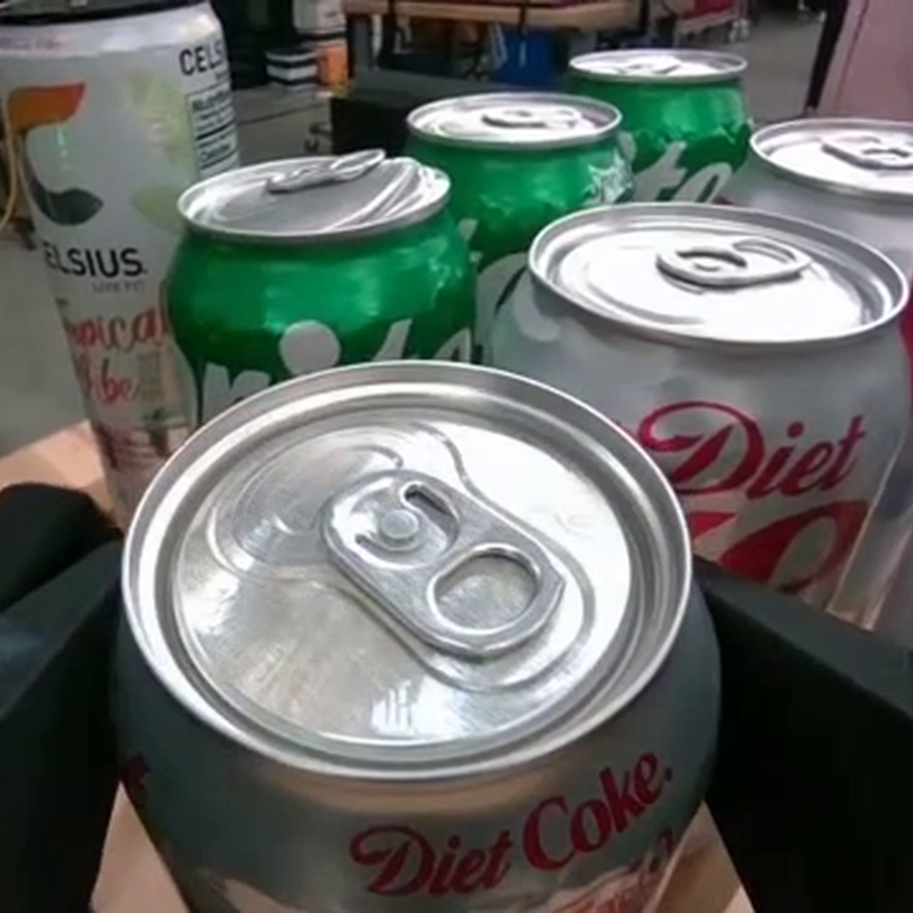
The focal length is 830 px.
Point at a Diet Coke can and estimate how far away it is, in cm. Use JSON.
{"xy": [706, 315], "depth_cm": 12.5}
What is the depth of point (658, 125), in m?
0.24
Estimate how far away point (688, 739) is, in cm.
7.6
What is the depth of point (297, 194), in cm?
16.0
